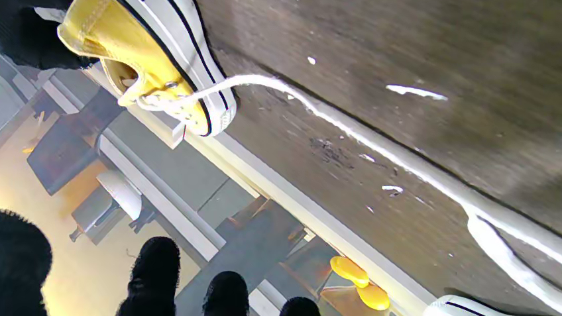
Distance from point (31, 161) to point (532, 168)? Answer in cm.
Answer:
I'd say 84.7 centimeters.
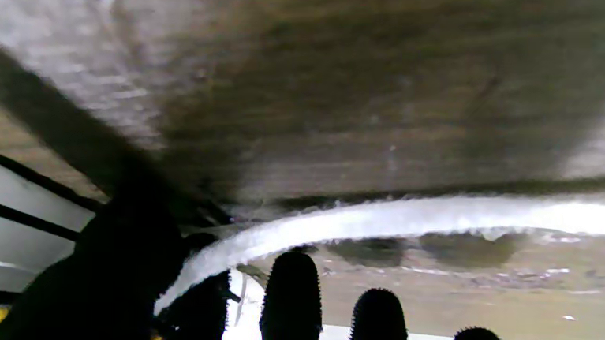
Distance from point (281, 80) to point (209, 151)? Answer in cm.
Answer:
I'd say 2.7 centimeters.
